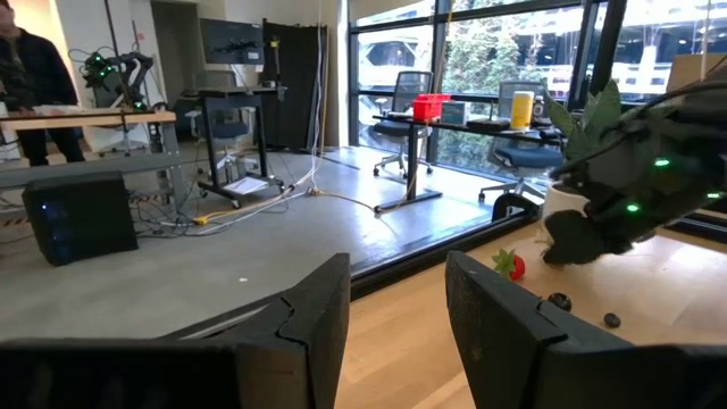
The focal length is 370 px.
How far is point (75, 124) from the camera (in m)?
2.11
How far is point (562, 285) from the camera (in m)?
0.46
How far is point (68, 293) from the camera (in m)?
1.89
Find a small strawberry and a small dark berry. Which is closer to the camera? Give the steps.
Small strawberry: pixel (511, 265), depth ~ 46.4 cm
Small dark berry: pixel (611, 319), depth ~ 38.5 cm
Depths: 38.5 < 46.4
Answer: small dark berry
